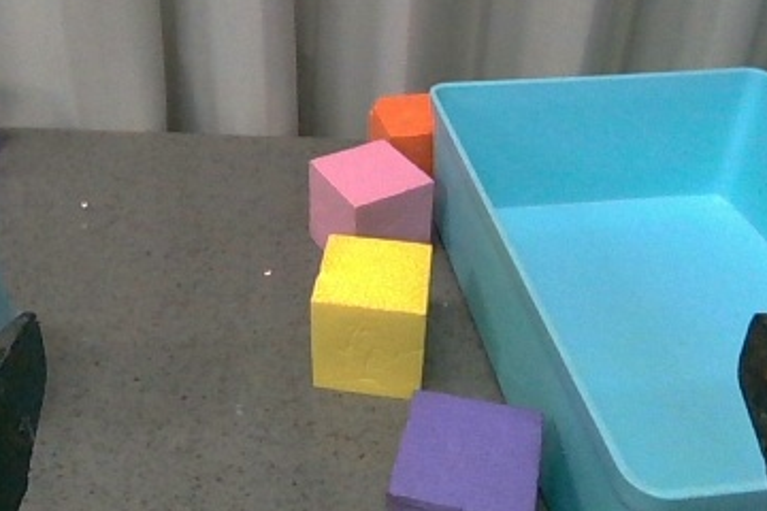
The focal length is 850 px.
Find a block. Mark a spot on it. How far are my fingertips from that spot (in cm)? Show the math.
Where the fingertips would meet: pixel (372, 337), depth ~ 10.0 cm
Block: pixel (467, 465), depth ~ 34.6 cm
Forward = object depth - fingertip depth = 34.6 - 10.0 = 24.6 cm
Right of the fingertips ~ 5.8 cm
Down from the fingertips ~ 10.8 cm
Distance = sqrt(forward**2 + right**2 + down**2) = sqrt(24.6**2 + 5.8**2 + 10.8**2) = 27.5 cm
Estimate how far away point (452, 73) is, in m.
0.745
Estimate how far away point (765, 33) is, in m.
0.676
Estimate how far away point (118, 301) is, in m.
0.534
